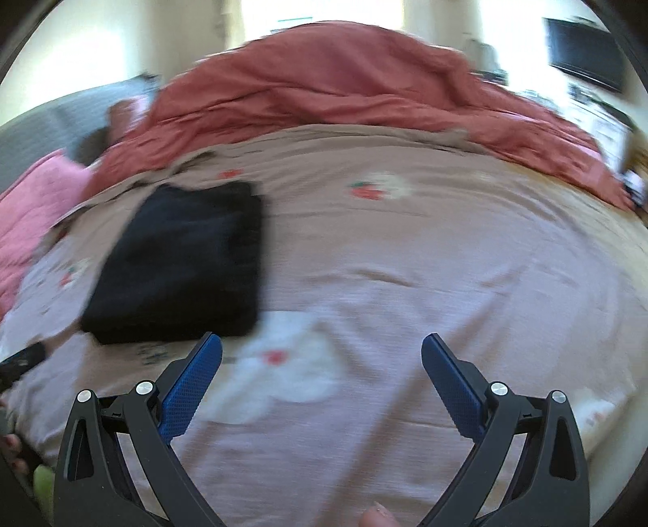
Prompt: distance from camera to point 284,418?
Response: The z-distance from the camera to point 284,418 is 129 mm.

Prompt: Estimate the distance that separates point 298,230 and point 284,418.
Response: distance from point 298,230 to point 284,418 is roughly 209 mm

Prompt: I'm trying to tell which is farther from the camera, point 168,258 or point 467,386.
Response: Measured from the camera, the farther of point 168,258 and point 467,386 is point 168,258.

